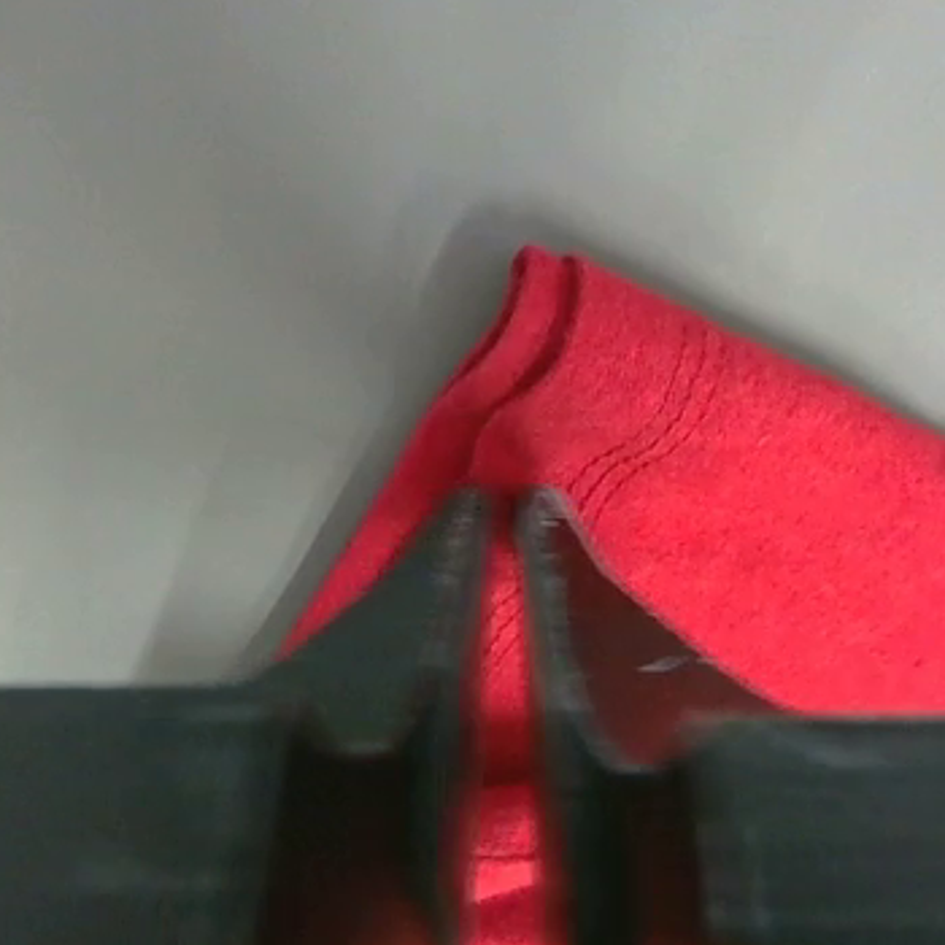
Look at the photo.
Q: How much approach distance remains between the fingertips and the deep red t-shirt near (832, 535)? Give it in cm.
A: about 0.6 cm
